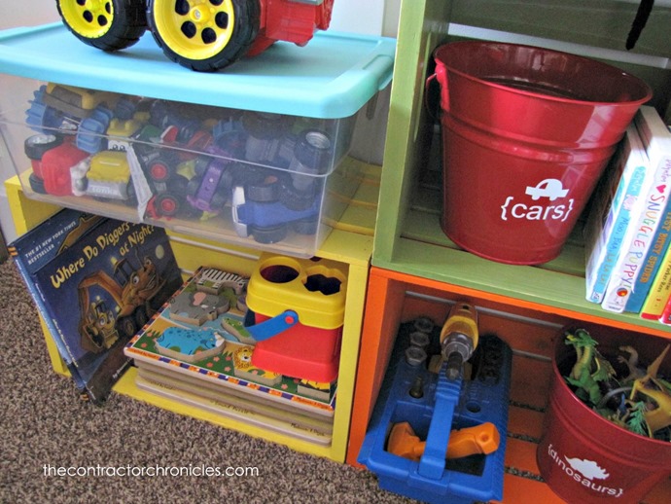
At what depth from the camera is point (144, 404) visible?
3.39ft

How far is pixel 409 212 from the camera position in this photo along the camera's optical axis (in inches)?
34.3

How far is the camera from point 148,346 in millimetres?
1030

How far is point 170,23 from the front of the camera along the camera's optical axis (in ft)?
2.20

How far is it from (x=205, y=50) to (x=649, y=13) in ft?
1.96

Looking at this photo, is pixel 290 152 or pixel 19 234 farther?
pixel 19 234

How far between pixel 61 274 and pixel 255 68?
51 centimetres

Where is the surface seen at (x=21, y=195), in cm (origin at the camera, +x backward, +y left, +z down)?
(-89, 50, -9)

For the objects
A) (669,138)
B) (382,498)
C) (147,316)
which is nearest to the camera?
(669,138)

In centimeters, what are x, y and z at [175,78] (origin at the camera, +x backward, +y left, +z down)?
(-65, 19, -21)

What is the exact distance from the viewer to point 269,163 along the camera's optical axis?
2.39ft

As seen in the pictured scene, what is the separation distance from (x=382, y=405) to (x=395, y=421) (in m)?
0.04

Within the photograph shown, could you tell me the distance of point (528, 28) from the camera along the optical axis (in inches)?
34.8

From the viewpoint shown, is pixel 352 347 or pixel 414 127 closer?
pixel 414 127

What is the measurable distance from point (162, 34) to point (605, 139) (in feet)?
1.79

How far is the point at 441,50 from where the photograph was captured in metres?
0.75

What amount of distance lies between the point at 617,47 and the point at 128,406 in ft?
3.39

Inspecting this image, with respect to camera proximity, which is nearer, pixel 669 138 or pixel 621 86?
pixel 669 138

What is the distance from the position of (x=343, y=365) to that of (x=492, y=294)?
26 centimetres

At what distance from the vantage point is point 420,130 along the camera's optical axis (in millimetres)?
795

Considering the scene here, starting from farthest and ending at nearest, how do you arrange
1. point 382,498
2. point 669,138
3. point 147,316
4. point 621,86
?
point 147,316
point 382,498
point 621,86
point 669,138

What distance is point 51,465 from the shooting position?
0.91 metres

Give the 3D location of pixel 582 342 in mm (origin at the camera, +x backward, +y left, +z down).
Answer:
(-867, -387, 143)
